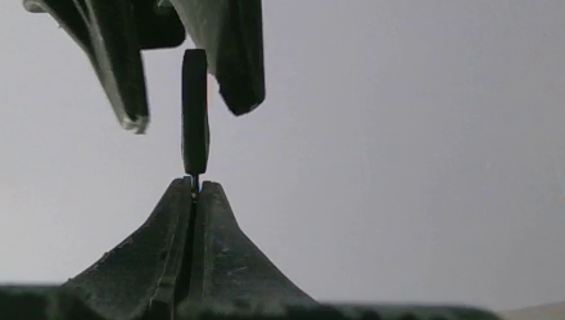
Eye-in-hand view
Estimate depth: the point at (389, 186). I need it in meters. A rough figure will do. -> 0.69 m.
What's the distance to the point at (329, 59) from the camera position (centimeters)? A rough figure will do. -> 73 cm.
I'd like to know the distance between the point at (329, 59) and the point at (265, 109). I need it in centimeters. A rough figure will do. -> 11 cm.
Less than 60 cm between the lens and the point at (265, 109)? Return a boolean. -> False
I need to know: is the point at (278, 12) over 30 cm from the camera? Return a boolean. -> True
